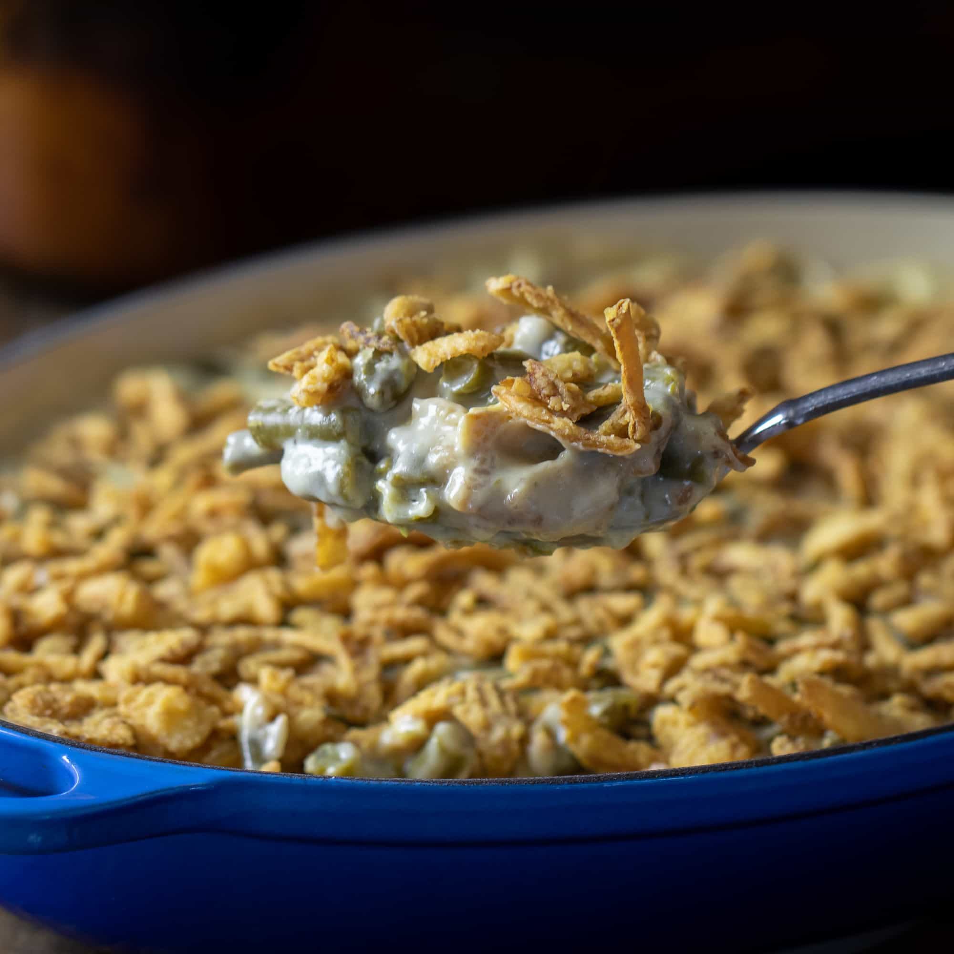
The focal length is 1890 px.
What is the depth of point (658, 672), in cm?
37.2
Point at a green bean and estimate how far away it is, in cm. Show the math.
Pixel: (300, 423)
Endpoints: (248, 422), (359, 424)
Apparent size = √((359 - 248)² + (424 - 422)²) = 111 px
Physical size ≈ 2.1 cm
Depth = focal length · physical size / apparent size = 1890 · 2.1 / 111 = 35.8 cm
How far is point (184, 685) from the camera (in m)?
0.368
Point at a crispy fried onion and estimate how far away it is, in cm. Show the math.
Pixel: (556, 421)
Endpoints: (491, 389), (630, 452)
Apparent size = √((630 - 491)² + (452 - 389)²) = 153 px
Physical size ≈ 2.6 cm
Depth = focal length · physical size / apparent size = 1890 · 2.6 / 153 = 32.1 cm
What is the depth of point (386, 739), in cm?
36.0
